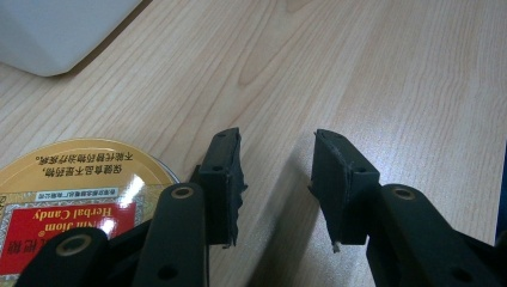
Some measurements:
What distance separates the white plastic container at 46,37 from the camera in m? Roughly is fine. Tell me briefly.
Around 0.10 m.
